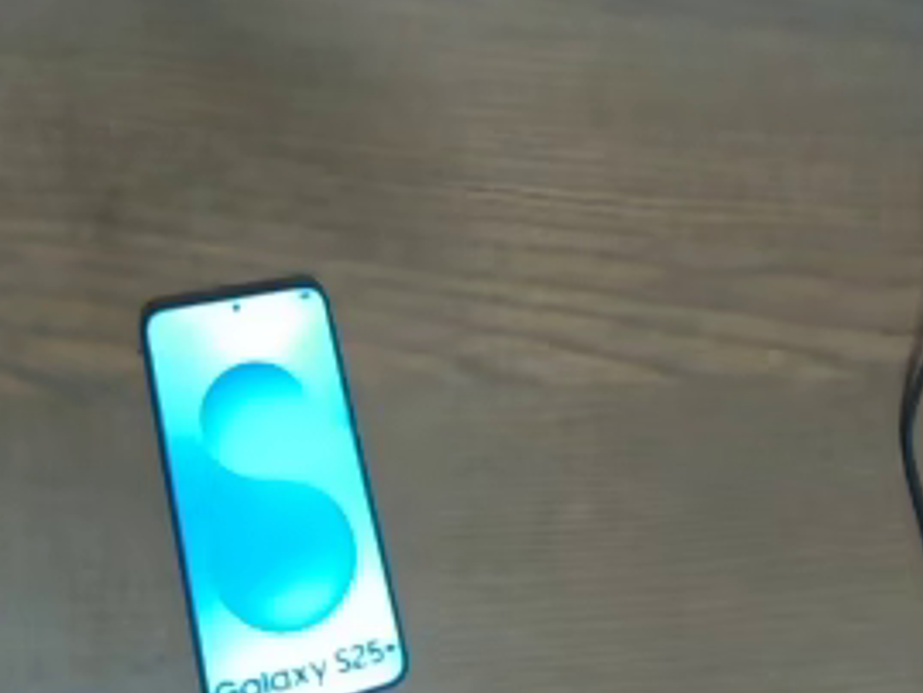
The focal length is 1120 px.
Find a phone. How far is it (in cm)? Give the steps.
Pixel: (276, 519)
Edge pixels: (175, 519), (363, 481)
Apparent size = sqrt((363 - 175)^2 + (519 - 481)^2) = 192 px
Physical size: about 7.3 cm
Distance = focal length * physical size / apparent size = 1120 * 7.3 / 192 = 42.6 cm
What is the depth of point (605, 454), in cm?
48.4
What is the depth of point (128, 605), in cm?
40.5
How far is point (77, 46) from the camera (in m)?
0.479
